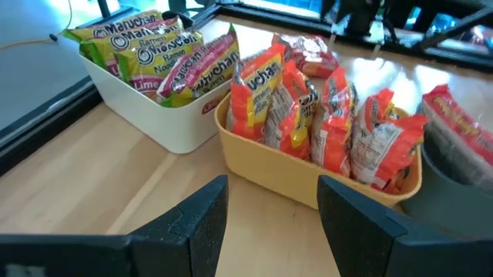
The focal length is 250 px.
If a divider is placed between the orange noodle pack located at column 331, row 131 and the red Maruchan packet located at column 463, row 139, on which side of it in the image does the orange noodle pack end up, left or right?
left

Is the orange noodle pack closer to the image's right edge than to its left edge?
yes

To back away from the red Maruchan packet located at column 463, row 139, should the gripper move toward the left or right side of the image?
left

